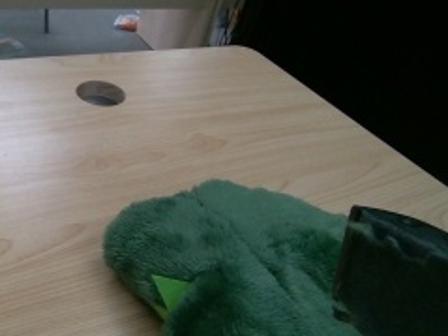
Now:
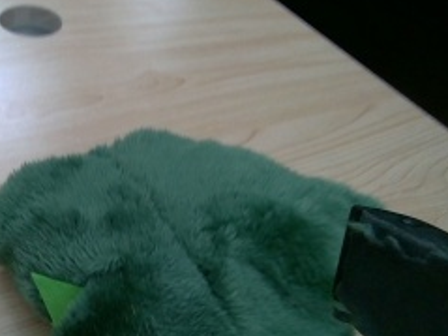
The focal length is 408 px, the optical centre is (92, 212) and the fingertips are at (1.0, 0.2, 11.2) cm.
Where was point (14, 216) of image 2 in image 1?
[131, 238]
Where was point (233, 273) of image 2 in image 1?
[291, 273]
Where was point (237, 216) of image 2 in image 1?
[290, 238]
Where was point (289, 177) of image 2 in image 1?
[322, 213]
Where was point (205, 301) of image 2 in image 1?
[276, 289]
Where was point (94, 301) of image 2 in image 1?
[201, 290]
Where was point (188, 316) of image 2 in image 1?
[266, 298]
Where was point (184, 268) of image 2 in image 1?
[259, 269]
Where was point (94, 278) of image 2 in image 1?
[200, 275]
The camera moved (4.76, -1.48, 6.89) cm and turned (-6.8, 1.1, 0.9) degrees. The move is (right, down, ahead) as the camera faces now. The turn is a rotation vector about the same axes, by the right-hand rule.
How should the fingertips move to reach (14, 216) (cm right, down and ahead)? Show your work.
Same point in image 1: (131, 238)
Lens distortion: small
Corrected for the turn = (131, 238) rotated by (6.8, -1.1, -0.9) degrees = (123, 189)
Parallax in x = 123 - 14 = 109 px
Pixels from centre = 123 - 92 = 31 px
Depth = (focal length * move right - pixels from centre * move ahead) / parallax = (408 * 4.76 - 31 * 6.89) / 109 = (1942.08 - 213.59) / 109 = 1728.49 / 109 = 15.9 cm
Right of the camera = (x - centre x) * depth / focal length = (14 - 92) * 15.9 / 408 = -3.0 cm
Down from the camera = (y - centre y) * depth / focal length = (216 - 212) * 15.9 / 408 = 0.2 cm
Offset = (right, down, depth) - fingertips = (-3.0, 0.2, 15.9) - (1.0, 0.2, 11.2) = (-4.0, 0.0, 4.7) cm
Is that point where the fingertips would close? no
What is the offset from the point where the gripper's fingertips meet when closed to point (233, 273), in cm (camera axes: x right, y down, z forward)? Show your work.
Same point in image 1: (291, 273)
Lens distortion: small
Corrected for the turn = (291, 273) rotated by (6.8, -1.1, -0.9) degrees = (280, 221)
Parallax in y = 221 - 273 = -52 px
Pixels from centre = 221 - 212 = 9 px
Depth = (focal length * move down - pixels from centre * move ahead) / parallax = (408 * (-1.48) - 9 * 6.89) / (-52) = (-603.84 - 62.01) / (-52) = -665.85 / (-52) = 12.8 cm
Right of the camera = (x - centre x) * depth / focal length = (233 - 92) * 12.8 / 408 = 4.4 cm
Down from the camera = (y - centre y) * depth / focal length = (273 - 212) * 12.8 / 408 = 1.9 cm
Offset = (right, down, depth) - fingertips = (4.4, 1.9, 12.8) - (1.0, 0.2, 11.2) = (3.4, 1.7, 1.6) cm
Is that point where the fingertips would close? no
